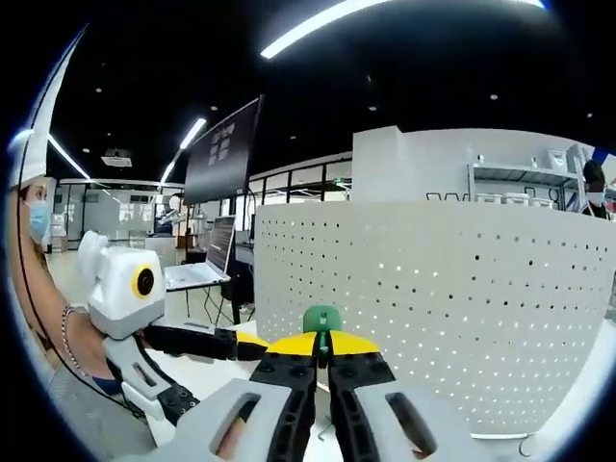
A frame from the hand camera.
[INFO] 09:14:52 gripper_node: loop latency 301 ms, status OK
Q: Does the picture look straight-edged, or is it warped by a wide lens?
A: Warped, like a fisheye view
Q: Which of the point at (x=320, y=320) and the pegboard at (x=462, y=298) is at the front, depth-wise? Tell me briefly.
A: That would be the point at (x=320, y=320).
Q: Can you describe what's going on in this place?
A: A gripper with yellow tips is holding a small green object in front of a large pale board full of holes. On the left there is a person in a face mask and a white device with a yellow and black circle, and behind them is a bright indoor space with a dark ceiling, strip lights and a big dark screen.
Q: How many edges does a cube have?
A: 12 edges
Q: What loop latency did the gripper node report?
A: 301 ms
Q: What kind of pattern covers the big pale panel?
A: Rows of small round holes
